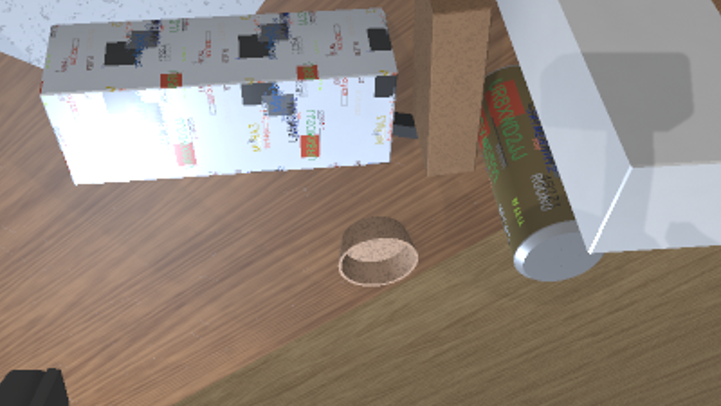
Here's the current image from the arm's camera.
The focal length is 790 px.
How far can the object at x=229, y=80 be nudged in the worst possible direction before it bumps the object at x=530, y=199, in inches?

2.3

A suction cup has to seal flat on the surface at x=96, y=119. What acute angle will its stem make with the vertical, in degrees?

0

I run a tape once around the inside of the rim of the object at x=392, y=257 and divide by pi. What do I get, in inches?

2.3

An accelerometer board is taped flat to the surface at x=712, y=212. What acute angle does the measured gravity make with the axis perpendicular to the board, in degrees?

0

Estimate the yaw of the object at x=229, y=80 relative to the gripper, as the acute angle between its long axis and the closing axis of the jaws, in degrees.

0

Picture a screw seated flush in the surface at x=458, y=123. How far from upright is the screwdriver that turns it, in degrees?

0

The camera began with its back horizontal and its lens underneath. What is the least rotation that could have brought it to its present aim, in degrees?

50

